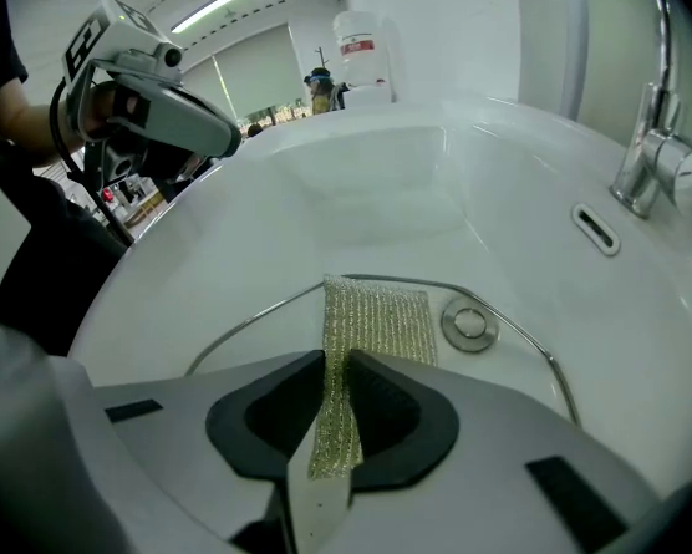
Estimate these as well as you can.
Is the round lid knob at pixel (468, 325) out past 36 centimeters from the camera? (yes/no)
No
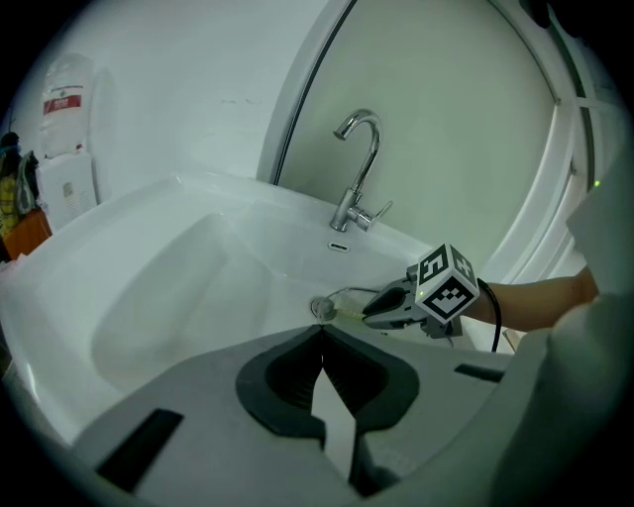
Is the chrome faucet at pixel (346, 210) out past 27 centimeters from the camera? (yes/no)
Yes
